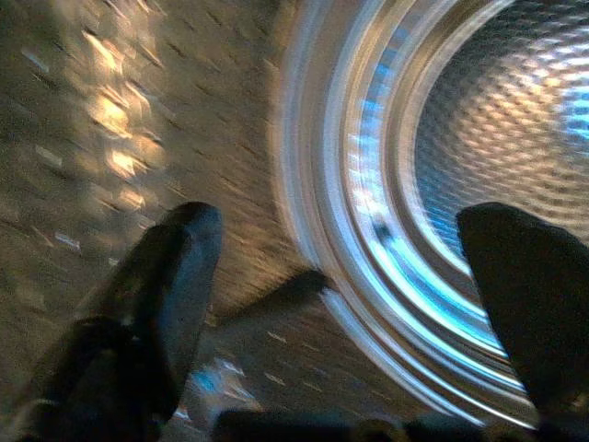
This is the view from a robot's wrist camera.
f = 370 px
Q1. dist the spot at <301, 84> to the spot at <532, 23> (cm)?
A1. 22.6 cm

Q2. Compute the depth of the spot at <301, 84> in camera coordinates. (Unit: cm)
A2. 40.4 cm

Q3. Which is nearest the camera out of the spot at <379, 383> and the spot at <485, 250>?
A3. the spot at <485, 250>

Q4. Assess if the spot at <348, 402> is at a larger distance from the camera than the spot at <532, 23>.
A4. yep

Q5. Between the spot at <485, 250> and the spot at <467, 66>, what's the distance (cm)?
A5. 36.0 cm

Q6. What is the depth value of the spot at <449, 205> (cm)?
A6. 43.2 cm

